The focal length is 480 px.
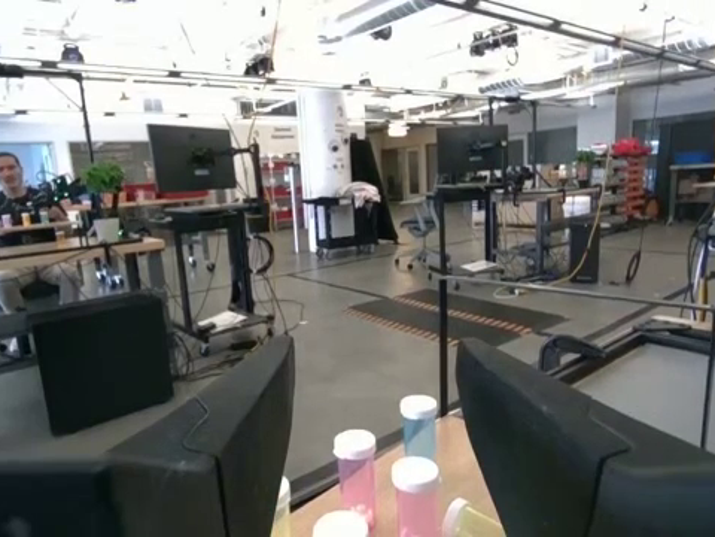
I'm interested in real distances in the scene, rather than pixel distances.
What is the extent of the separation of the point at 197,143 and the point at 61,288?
139.7 centimetres

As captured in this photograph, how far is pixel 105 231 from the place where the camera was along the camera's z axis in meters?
2.371

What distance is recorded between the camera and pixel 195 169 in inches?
87.27

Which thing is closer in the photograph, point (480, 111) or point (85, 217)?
point (85, 217)

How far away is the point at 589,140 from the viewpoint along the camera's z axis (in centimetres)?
497.3

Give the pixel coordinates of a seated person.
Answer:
(5, 182)

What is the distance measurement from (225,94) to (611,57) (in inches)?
144.44

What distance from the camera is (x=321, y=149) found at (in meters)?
4.244

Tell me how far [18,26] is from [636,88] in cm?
549.7

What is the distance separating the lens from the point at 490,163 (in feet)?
11.701

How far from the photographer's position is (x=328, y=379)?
8.126 feet

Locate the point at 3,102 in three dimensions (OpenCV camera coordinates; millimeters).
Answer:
(-2891, -1357, 3774)

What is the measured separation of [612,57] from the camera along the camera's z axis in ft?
15.392

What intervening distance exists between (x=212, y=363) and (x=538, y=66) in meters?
4.147

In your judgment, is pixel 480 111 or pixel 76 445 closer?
pixel 76 445

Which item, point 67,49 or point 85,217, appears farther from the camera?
point 67,49

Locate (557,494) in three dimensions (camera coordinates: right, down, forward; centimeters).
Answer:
(2.8, 3.2, 6.9)

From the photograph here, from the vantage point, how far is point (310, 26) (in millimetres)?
4178
